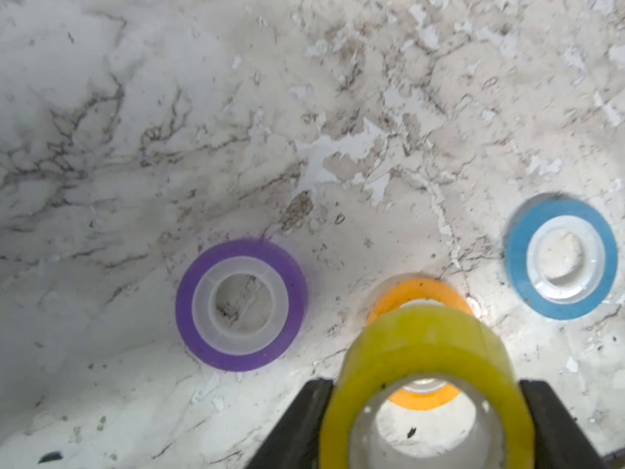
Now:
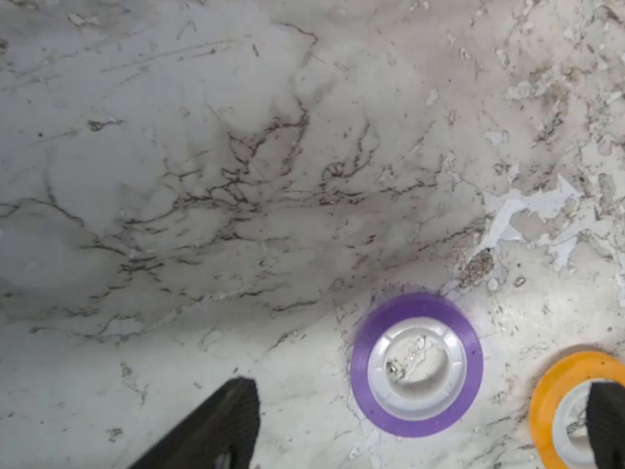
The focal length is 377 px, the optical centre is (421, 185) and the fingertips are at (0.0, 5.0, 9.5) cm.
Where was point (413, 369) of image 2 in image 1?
[246, 311]
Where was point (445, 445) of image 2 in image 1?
[286, 381]
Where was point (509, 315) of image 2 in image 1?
[333, 251]
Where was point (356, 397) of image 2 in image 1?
[185, 339]
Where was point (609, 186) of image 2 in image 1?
[413, 125]
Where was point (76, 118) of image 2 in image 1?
out of view
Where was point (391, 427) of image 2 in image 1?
[225, 366]
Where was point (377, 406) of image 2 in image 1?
[207, 347]
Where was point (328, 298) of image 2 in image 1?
[157, 251]
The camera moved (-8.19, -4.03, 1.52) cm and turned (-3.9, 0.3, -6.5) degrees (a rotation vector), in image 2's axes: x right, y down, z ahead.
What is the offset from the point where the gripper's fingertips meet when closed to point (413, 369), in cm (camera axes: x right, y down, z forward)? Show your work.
Same point in image 1: (246, 311)
Lens distortion: small
Without the rotation = (246, 311) rotated by (3.9, -0.3, 6.5) degrees = (235, 263)
Disparity in x = 235 - 413 = -178 px
Pixels from centre = 235 - 421 = -186 px
Depth = (focal length * move right - pixels from centre * move ahead) / disparity = (377 * (-8.19) - (-186) * 1.52) / (-178) = (-3087.63 - (-282.72)) / (-178) = -2804.91 / (-178) = 15.8 cm
Right of the camera ~ -0.3 cm
Down from the camera ~ 7.2 cm
From the fingertips = (right, down, depth) - fingertips = (-0.3, 7.2, 15.8) - (0.0, 5.0, 9.5) = (-0.3, 2.2, 6.3) cm
Is that point where the fingertips would close? no
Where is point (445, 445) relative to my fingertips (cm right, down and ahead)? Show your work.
Same point in image 1: (286, 381)
Lens distortion: small
Without the rotation = (286, 381) rotated by (3.9, -0.3, 6.5) degrees = (269, 334)
Disparity in x = 269 - 445 = -176 px
Pixels from centre = 269 - 421 = -152 px
Depth = (focal length * move right - pixels from centre * move ahead) / disparity = (377 * (-8.19) - (-152) * 1.52) / (-176) = (-3087.63 - (-231.04)) / (-176) = -2856.59 / (-176) = 16.2 cm
Right of the camera ~ 1.0 cm
Down from the camera ~ 10.4 cm
From the fingertips = (right, down, depth) - fingertips = (1.0, 10.4, 16.2) - (0.0, 5.0, 9.5) = (1.0, 5.4, 6.7) cm
Is that point where the fingertips would close? no
